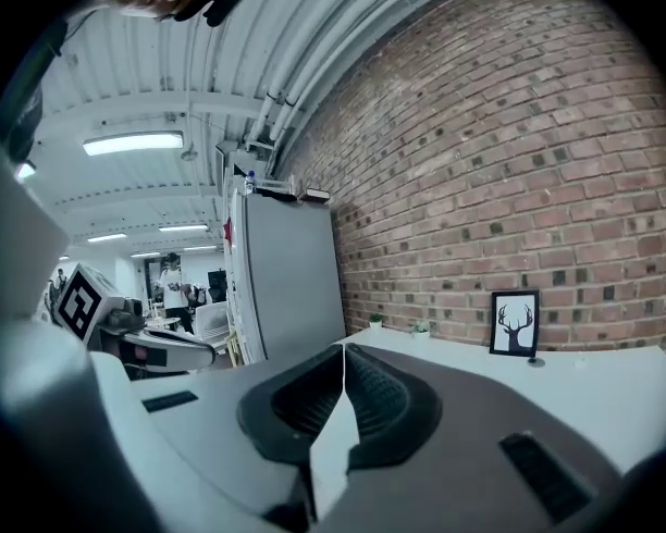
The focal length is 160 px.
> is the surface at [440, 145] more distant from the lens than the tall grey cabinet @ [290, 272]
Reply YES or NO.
NO
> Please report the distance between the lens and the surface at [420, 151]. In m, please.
Somewhere near 0.549 metres.
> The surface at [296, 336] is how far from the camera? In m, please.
Roughly 0.809 metres.
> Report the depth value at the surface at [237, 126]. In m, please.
It's roughly 1.486 metres from the lens.
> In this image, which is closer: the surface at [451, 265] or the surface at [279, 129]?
Should be the surface at [451, 265].
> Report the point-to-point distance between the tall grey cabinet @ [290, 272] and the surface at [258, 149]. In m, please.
Just about 1.735 metres.
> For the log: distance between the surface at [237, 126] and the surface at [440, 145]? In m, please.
2.218 metres
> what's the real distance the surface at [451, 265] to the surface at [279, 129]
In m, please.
Straight line: 1.800 metres.
